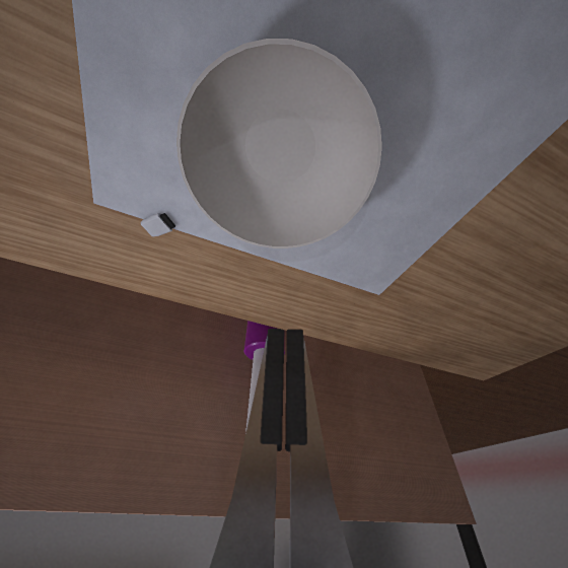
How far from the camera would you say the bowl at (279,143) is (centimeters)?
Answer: roughly 28.4 centimeters
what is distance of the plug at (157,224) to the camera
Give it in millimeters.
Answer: roughly 356 millimeters
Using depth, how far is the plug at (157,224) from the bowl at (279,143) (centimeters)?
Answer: roughly 19.2 centimeters
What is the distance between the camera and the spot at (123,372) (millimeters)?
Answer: roughly 550 millimeters
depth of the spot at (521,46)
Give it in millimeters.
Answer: roughly 229 millimeters
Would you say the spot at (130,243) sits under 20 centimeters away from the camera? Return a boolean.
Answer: false
